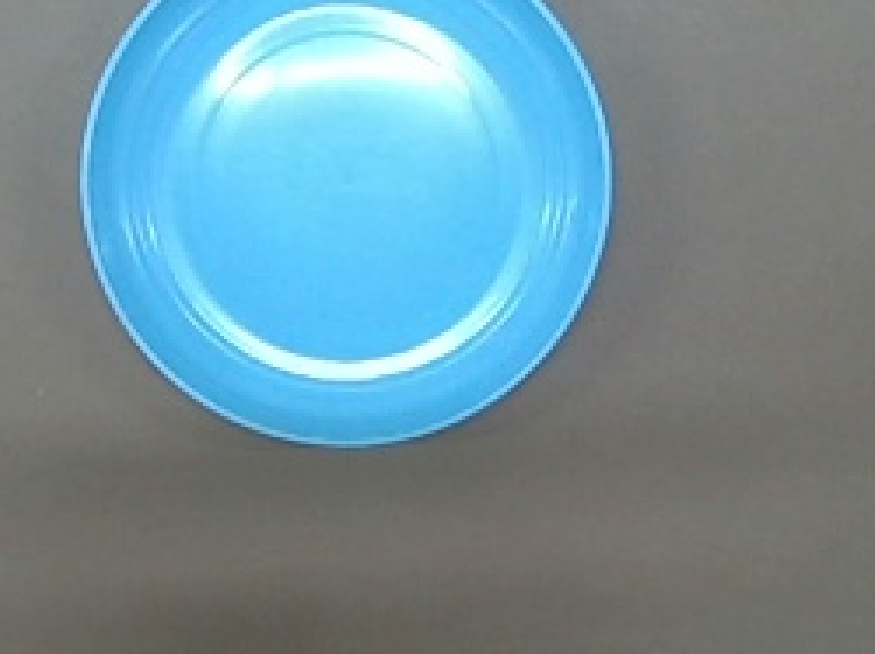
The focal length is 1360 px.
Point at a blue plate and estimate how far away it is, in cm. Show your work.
Pixel: (344, 187)
Endpoints: (82, 181), (614, 181)
Apparent size = 614 − 82 = 532 px
True size ≈ 19.9 cm
Distance = focal length × true size ÷ apparent size = 1360 × 19.9 ÷ 532 = 50.9 cm
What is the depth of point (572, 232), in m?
0.514
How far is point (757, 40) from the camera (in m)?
0.525
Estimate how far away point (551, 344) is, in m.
0.516
